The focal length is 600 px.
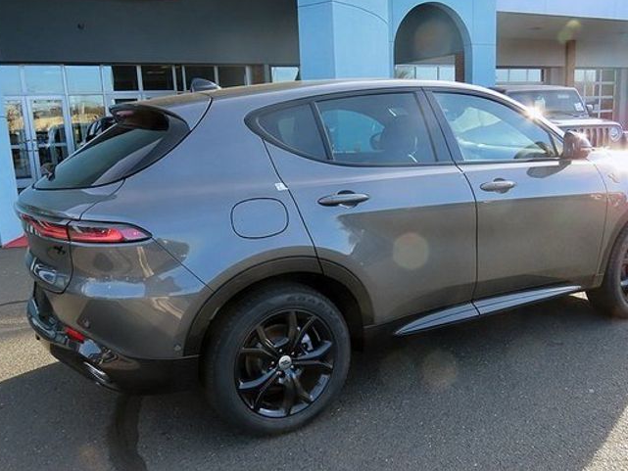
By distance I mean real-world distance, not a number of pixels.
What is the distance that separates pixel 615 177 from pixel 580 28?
1724 centimetres

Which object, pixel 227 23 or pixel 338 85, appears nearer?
pixel 338 85

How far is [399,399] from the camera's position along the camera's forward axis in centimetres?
339

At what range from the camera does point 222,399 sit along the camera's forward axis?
2.88 metres

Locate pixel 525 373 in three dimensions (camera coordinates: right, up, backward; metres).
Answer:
(1.30, -0.85, -3.62)

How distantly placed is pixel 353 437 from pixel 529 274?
62.2 inches

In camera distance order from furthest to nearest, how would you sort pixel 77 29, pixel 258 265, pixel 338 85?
1. pixel 77 29
2. pixel 338 85
3. pixel 258 265

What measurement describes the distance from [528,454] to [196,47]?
548 inches

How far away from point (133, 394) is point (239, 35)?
13.8 meters

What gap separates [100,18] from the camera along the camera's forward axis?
544 inches

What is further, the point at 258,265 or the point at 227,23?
the point at 227,23

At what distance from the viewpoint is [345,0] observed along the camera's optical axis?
935 cm

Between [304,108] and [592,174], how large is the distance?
6.78 ft

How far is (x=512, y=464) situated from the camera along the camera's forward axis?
273 cm

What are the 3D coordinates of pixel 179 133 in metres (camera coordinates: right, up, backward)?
(-0.65, 0.50, -2.94)

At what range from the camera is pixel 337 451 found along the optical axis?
115 inches

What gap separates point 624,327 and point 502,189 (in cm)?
160

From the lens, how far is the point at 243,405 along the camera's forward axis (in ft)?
9.66

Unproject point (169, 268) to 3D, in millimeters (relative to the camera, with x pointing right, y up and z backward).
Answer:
(-652, -151, -2696)

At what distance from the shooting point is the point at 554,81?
22.2 meters

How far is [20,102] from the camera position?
13870 mm

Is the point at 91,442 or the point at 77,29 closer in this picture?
the point at 91,442

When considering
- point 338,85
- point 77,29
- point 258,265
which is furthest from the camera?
point 77,29
